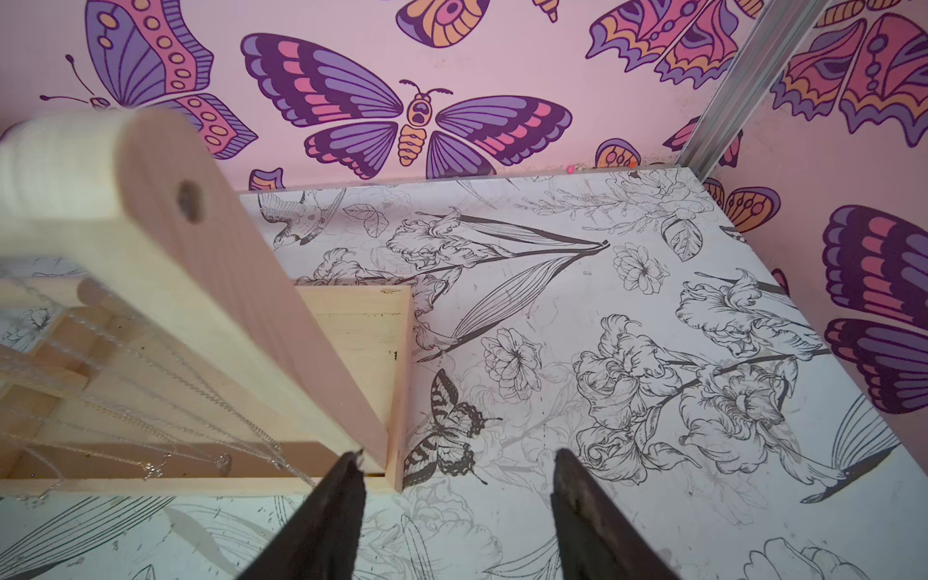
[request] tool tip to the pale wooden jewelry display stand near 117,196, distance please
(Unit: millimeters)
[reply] The straight-line distance between the gripper tips and the pale wooden jewelry display stand near 117,196 is 96 millimeters.
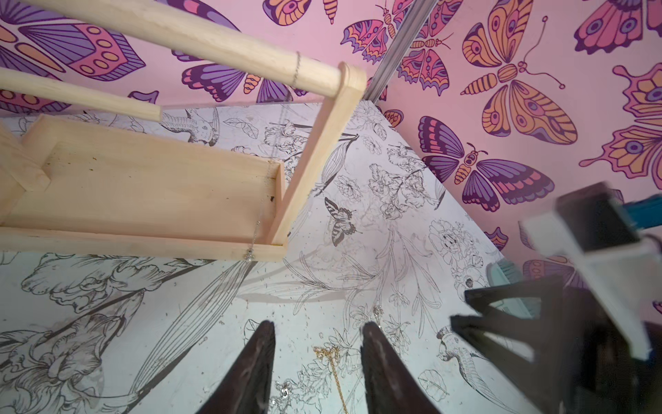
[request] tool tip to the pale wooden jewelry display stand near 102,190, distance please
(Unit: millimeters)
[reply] The straight-line distance between the gripper tips and the pale wooden jewelry display stand near 102,190 is 342 millimeters.
